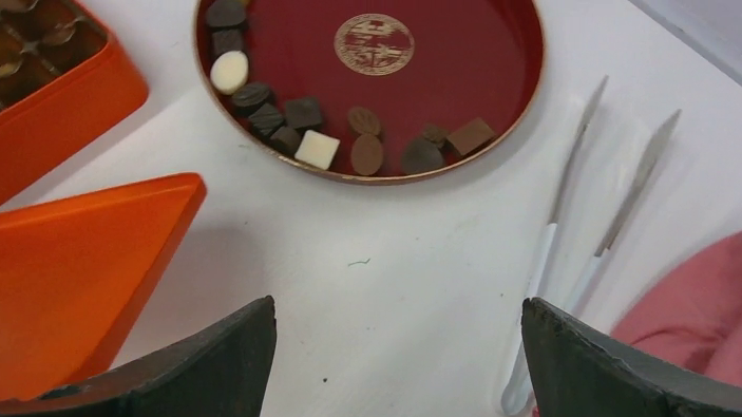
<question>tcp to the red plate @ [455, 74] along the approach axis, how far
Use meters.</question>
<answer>Around 0.301 m</answer>
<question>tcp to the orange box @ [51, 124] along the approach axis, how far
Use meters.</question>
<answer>Around 0.195 m</answer>
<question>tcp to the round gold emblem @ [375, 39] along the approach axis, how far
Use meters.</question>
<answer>Around 0.330 m</answer>
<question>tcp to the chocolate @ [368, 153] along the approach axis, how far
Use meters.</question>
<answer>Around 0.204 m</answer>
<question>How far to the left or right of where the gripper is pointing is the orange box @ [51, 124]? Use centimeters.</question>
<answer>Left by 25.0 cm</answer>
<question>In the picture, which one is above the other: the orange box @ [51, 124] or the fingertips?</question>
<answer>The orange box @ [51, 124]</answer>
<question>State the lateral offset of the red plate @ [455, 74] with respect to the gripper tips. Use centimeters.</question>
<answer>Right by 4.9 cm</answer>
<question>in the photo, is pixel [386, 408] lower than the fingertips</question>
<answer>Yes</answer>
